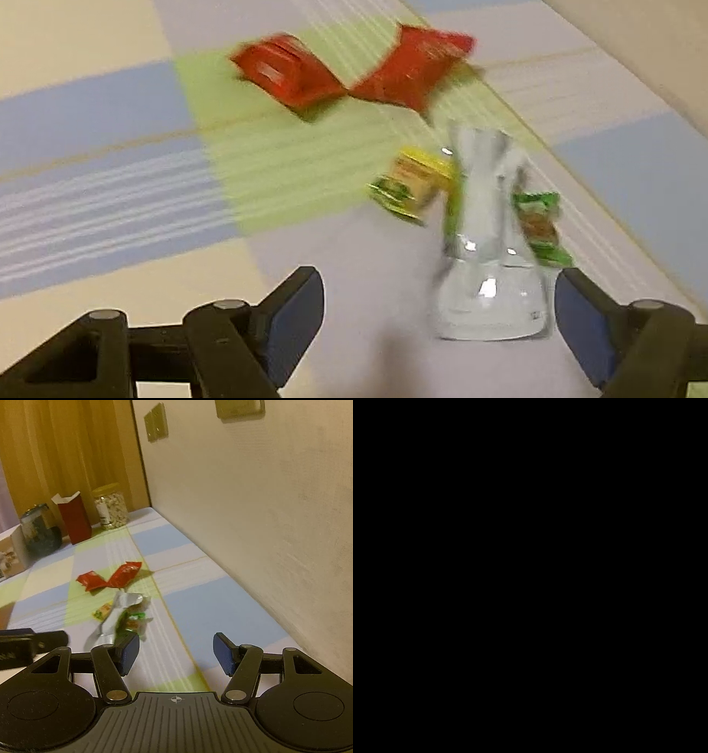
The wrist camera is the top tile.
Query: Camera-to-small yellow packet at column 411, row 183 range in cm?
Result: 27.1 cm
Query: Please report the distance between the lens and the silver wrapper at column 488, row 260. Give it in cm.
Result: 23.8 cm
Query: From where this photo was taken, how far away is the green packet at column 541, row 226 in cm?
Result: 26.1 cm
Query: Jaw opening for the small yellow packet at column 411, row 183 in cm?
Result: 2.7 cm
